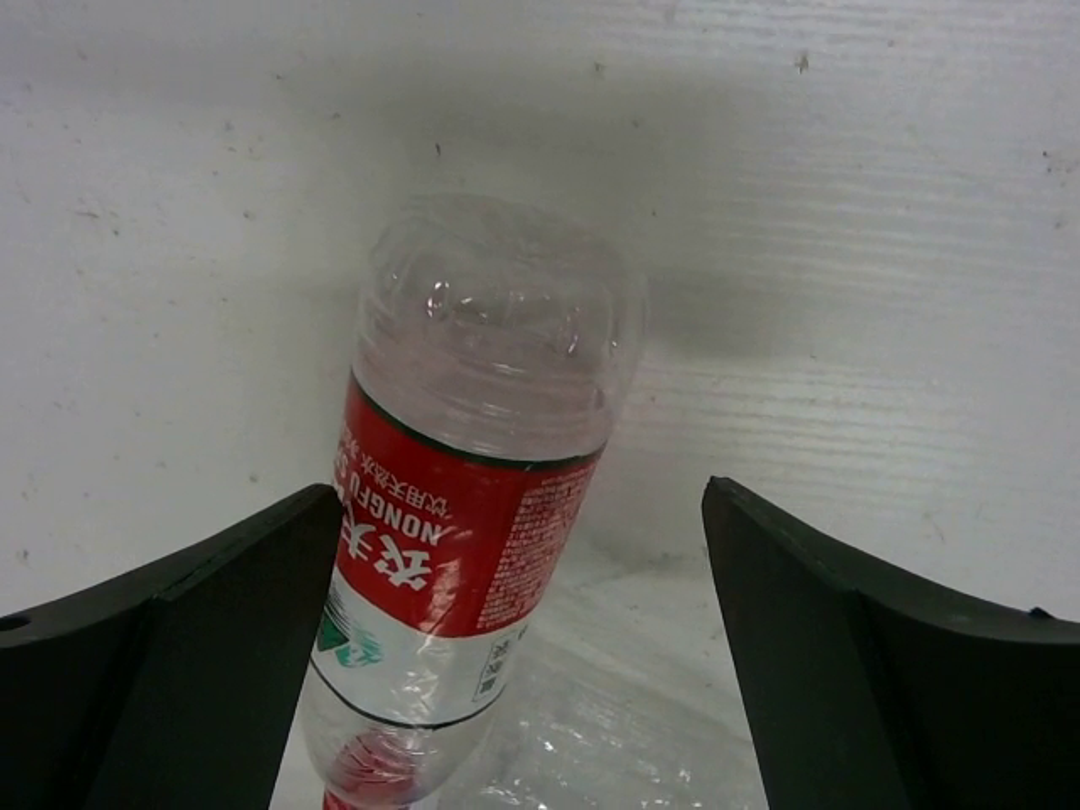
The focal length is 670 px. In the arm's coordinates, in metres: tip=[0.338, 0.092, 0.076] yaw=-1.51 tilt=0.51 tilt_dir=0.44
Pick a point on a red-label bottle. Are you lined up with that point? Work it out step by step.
Red-label bottle: pixel (464, 490)
Spot straight below the gripper: (519, 496)
Offset right in the picture ≈ -0.008 m
Offset up in the picture ≈ 0.009 m
Picture right, in the arm's axes = (cos(yaw), sin(yaw)) = (cos(-1.51), sin(-1.51)) = (0.061, -0.998)
Picture up, in the arm's axes = (-sin(yaw), cos(yaw)) = (0.998, 0.061)
Move = offset right × picture right + offset up × picture up = -0.008 × (0.061, -0.998) + 0.009 × (0.998, 0.061) = (0.008, 0.009) m
New position = tip + move = (0.338, 0.092) + (0.008, 0.009) = (0.346, 0.101) m
Distance to move = √(0.008² + 0.009²) = 0.012 m
Lined up (within 0.02 m)? 0.012 < 0.02, so yes
